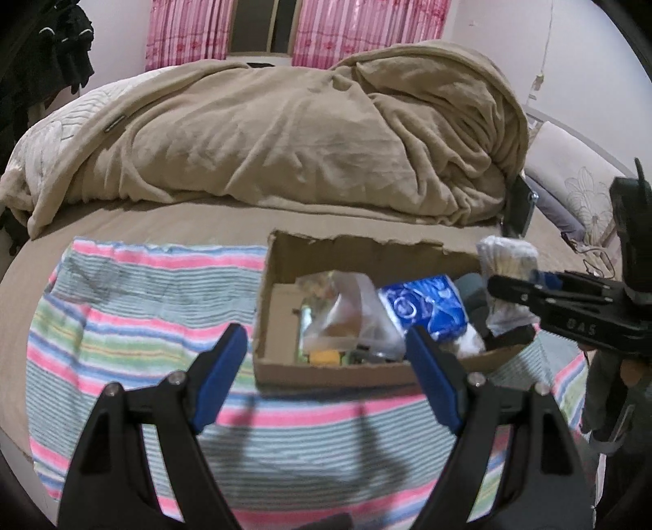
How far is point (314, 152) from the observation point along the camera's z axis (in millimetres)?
368

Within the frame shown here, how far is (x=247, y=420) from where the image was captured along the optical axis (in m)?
0.156

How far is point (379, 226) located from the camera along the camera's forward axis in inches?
16.91

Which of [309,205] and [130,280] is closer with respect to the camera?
[130,280]

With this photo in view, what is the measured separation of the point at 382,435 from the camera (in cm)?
16.0

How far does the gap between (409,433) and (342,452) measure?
0.058 metres

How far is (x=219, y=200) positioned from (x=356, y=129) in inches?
10.38

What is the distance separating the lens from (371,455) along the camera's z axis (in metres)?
0.147

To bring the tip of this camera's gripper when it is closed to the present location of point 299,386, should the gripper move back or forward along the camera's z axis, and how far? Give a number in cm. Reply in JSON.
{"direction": "forward", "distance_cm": 5.6}

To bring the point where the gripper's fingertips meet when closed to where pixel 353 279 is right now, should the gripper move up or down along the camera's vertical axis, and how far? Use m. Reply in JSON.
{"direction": "up", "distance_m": 0.024}

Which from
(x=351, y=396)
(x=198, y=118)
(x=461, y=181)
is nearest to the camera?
(x=351, y=396)

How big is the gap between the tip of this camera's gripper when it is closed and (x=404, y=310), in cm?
9.0

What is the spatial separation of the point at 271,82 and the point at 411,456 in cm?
66.2

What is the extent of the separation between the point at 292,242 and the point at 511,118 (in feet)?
1.832

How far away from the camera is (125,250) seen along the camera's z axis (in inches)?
8.73

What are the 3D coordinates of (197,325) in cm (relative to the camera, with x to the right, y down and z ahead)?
(-12.7, 6.2, 22.2)

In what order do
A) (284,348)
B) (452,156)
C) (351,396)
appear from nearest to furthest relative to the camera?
(351,396)
(284,348)
(452,156)

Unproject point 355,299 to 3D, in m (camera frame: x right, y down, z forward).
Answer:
(0.021, 0.024, 0.169)

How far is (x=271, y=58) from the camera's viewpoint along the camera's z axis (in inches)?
74.37

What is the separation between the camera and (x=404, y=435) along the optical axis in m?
0.161

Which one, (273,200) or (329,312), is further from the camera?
(273,200)

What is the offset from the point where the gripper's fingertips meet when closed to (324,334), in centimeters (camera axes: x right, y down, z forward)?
(0.0, 1.0, 2.4)

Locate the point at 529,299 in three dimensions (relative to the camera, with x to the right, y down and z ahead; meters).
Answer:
(0.147, 0.026, 0.133)

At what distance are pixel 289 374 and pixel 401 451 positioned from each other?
113mm

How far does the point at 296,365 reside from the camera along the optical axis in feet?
0.472

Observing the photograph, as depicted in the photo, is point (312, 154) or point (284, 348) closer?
point (284, 348)
